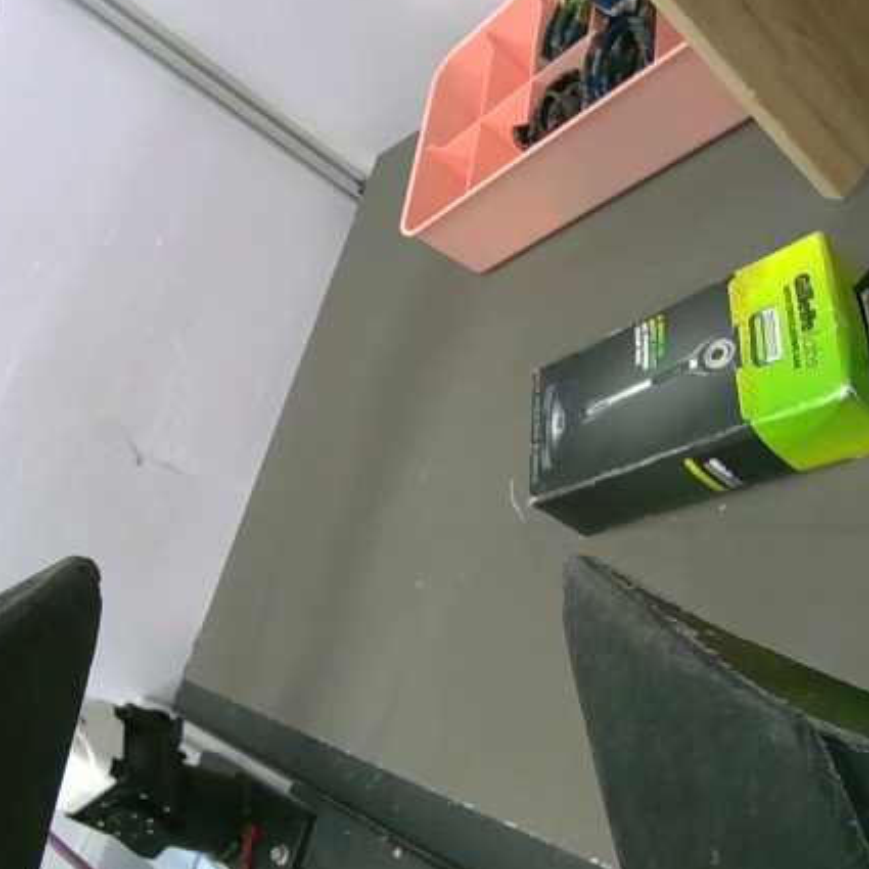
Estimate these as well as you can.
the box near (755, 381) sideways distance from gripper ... Right 200 millimeters
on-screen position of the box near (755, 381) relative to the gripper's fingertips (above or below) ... Above
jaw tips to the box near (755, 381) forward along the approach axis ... 196 millimeters
